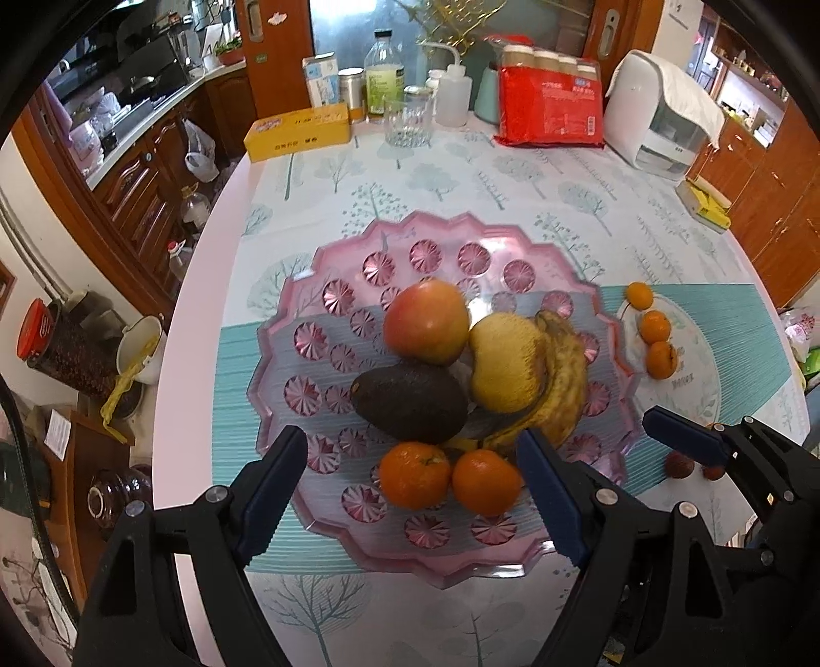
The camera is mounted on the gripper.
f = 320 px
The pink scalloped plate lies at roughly twenty-four centimetres from the camera.
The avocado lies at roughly twenty centimetres from the camera.
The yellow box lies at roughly forty-one centimetres from the camera.
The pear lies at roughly twenty centimetres from the camera.
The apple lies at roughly twenty-one centimetres from the camera.
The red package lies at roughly forty centimetres from the camera.
